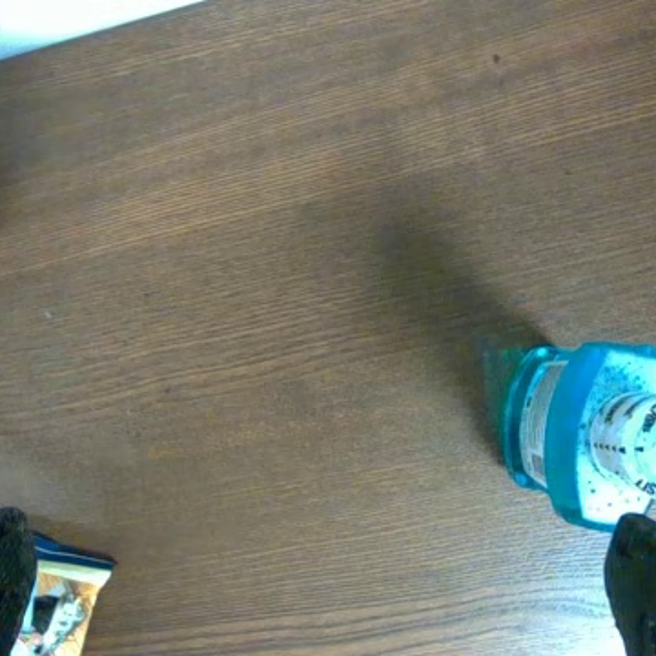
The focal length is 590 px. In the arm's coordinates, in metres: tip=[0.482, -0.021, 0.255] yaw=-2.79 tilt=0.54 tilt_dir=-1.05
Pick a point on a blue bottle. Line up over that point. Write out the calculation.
Blue bottle: at (616, 445)
Where the gripper would land: (362, 432)
Gap right in the picture ≈ 0.083 m
Gap up in the picture ≈ 0.009 m, ignoring height (the point only appears below the landing spot because of the viewpoint)
Picture right, in the arm's axes = (cos(yaw), sin(yaw)) = (cos(-2.79), sin(-2.79)) = (-0.939, -0.344)
Picture up, in the arm's axes = (-sin(yaw), cos(yaw)) = (0.344, -0.939)
Move = gap right × picture right + gap up × picture up = 0.083 × (-0.939, -0.344) + 0.009 × (0.344, -0.939) = (-0.075, -0.037) m
Goal = tip + move = (0.482, -0.021) + (-0.075, -0.037) = (0.407, -0.058) m
Distance to move = √((-0.075)² + (-0.037)²) = 0.084 m
Lined up before moving (within 0.02 m)? 0.084 ≥ 0.02, so no
